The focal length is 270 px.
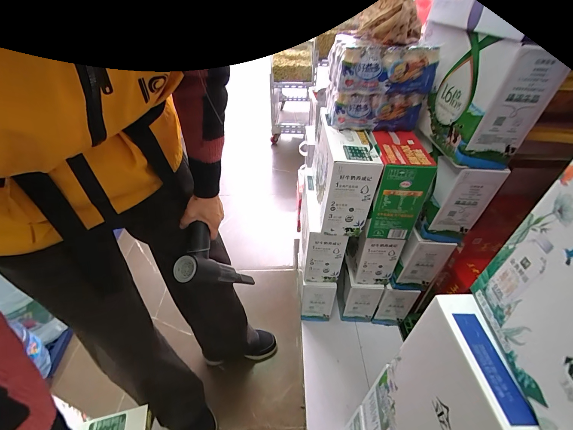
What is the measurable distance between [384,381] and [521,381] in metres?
0.231

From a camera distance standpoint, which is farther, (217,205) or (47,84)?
(217,205)

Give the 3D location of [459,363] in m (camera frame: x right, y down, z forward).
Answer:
(0.157, 0.135, 0.242)

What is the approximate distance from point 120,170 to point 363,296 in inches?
28.81

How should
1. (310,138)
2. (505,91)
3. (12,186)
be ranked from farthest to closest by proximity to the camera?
(310,138), (505,91), (12,186)

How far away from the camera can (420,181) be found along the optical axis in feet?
1.823

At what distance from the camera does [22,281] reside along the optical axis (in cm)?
40.6

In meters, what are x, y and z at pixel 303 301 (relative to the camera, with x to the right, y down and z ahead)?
(0.056, 0.284, 0.873)

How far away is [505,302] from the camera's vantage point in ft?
0.768

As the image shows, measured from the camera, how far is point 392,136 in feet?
2.087

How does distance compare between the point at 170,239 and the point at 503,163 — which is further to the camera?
the point at 170,239

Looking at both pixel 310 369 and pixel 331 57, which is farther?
pixel 310 369

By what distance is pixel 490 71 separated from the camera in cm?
45.2

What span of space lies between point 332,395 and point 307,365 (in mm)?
105

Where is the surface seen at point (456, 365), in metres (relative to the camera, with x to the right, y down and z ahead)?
(0.158, 0.139, 0.247)

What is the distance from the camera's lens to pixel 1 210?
0.320 meters

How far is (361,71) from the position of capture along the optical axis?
55.5cm

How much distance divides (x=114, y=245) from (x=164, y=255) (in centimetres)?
15.8

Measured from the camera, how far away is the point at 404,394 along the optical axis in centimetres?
34.8

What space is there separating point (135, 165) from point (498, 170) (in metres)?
0.651

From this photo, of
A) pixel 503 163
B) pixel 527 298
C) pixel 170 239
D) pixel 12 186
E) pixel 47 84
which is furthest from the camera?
pixel 170 239

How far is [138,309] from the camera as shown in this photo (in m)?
0.568

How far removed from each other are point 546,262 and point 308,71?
71.35 inches
